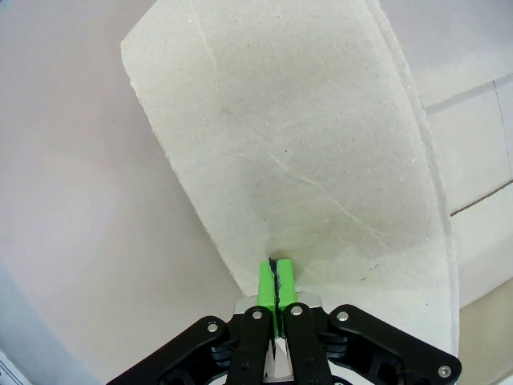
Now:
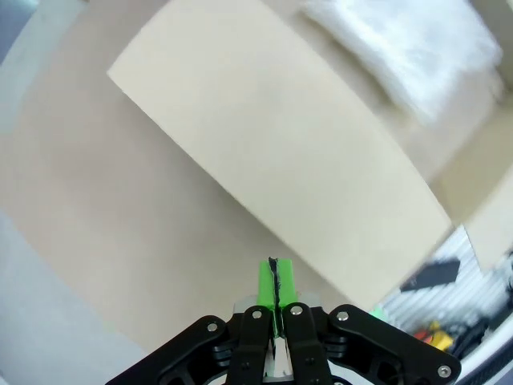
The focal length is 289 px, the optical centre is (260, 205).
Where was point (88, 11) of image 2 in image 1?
out of view
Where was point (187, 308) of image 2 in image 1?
[122, 341]
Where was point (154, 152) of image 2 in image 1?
[121, 163]
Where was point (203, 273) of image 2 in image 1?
[147, 320]
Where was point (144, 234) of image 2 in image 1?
[88, 254]
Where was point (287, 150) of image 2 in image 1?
hidden
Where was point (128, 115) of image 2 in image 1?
[101, 96]
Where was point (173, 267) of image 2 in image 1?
[114, 300]
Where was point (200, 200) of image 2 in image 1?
[166, 248]
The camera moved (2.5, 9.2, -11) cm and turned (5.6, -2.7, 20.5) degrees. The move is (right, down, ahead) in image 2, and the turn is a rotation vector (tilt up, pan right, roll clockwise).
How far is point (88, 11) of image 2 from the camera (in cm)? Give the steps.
Same point in image 1: out of view, so can't triangulate
Depth by eye ~ 27.3 cm
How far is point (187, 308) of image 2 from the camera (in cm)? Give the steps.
Same point in image 1: (122, 341)
Lens distortion: too large to triangulate
Depth by eye ~ 40.0 cm
